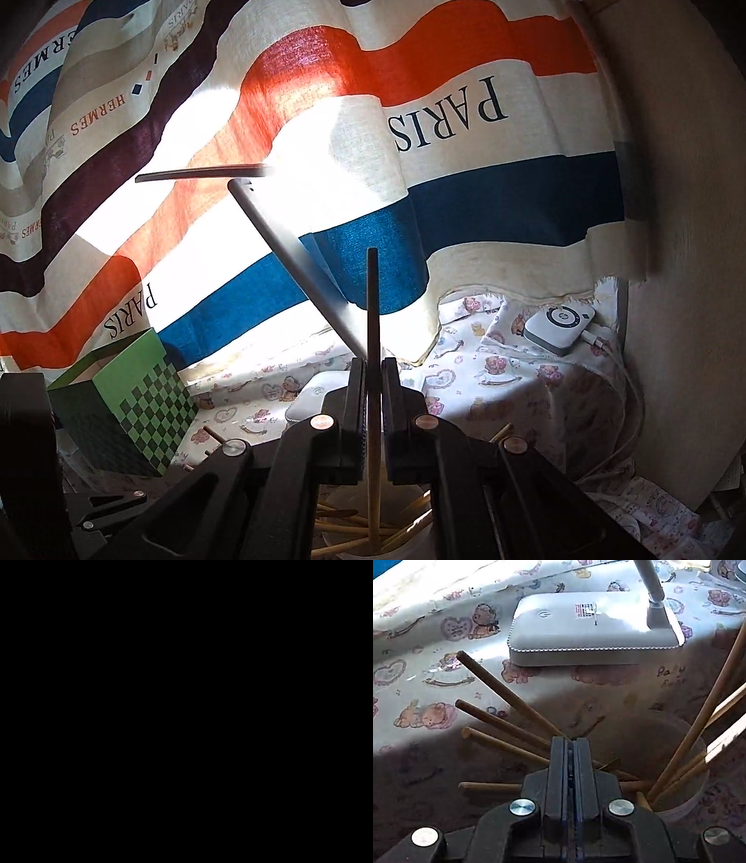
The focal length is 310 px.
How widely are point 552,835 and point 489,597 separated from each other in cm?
23.5

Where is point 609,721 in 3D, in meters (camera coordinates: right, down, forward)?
(0.042, 0.008, 0.255)

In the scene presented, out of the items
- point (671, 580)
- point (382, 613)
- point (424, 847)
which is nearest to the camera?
point (424, 847)

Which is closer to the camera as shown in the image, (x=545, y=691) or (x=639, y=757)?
(x=545, y=691)

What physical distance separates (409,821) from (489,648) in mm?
171

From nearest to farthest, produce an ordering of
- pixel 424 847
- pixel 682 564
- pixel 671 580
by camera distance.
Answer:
pixel 424 847 < pixel 682 564 < pixel 671 580

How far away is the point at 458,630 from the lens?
10.35 inches

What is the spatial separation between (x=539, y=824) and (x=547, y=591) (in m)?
0.238

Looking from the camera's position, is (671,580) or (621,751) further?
(671,580)

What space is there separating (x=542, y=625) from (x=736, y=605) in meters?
0.201

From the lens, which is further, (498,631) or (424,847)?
(498,631)

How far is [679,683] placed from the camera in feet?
0.842

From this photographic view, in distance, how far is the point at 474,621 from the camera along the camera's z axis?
26.5cm

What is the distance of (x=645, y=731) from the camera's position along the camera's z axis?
26.8 centimetres

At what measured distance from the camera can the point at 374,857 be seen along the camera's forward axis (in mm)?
266

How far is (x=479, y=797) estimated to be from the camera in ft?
0.842

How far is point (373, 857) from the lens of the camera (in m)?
0.267

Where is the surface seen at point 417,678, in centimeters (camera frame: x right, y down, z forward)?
(-11.4, -2.4, 23.1)

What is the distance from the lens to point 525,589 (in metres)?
0.270

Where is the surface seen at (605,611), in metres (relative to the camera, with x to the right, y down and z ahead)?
(0.036, -0.077, 0.231)

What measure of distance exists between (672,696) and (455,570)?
22.0 centimetres

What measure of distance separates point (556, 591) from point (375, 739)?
0.203m

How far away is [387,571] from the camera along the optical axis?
211 millimetres
